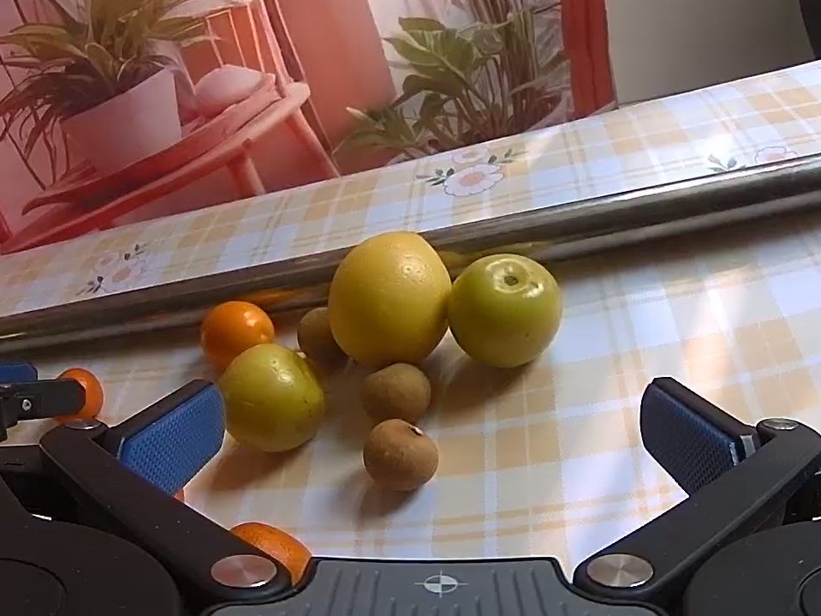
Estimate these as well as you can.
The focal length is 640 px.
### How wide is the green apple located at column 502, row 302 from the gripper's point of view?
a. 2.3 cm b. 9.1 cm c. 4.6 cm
c. 4.6 cm

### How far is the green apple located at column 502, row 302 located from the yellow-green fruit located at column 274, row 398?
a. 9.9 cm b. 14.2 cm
a. 9.9 cm

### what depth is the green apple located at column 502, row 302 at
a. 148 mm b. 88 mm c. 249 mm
c. 249 mm

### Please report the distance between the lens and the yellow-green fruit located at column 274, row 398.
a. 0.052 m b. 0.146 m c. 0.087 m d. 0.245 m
d. 0.245 m

